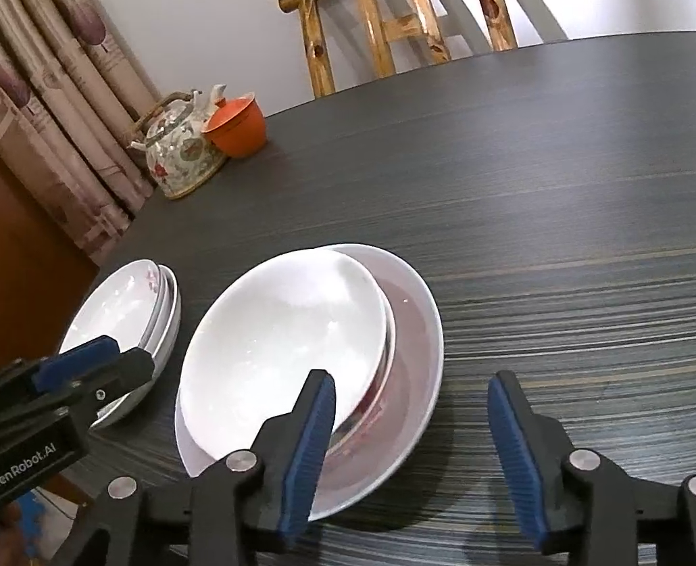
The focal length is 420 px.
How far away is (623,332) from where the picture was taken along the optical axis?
0.175 meters

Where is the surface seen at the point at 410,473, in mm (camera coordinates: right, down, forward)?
(28, 93, 186)

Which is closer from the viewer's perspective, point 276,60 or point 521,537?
point 521,537

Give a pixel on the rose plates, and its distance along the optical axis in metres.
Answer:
[123,314], 0.374 metres

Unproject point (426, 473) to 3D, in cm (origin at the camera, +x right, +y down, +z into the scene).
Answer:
(3.5, 9.1, 18.2)

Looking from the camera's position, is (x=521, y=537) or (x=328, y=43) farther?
(x=328, y=43)

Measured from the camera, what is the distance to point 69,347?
1.174 feet

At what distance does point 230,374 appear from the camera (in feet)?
0.658

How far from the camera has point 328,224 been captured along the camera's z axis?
1.138ft

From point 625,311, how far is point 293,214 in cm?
29.3

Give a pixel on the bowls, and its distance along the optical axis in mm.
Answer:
(288,335), 207 mm

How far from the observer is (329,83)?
0.648 metres

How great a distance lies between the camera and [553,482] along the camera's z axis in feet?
0.222

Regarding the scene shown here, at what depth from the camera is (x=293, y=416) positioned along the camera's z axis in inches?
3.87

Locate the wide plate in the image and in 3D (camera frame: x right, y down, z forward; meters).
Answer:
[413,357], at (0.025, 0.029, 0.161)

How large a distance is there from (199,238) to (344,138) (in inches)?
7.77

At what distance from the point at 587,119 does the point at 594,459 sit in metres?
0.321

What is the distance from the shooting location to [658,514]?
5.5 cm

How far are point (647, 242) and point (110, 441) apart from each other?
43.1 centimetres

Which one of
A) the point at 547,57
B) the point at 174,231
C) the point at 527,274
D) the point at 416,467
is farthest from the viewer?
the point at 174,231
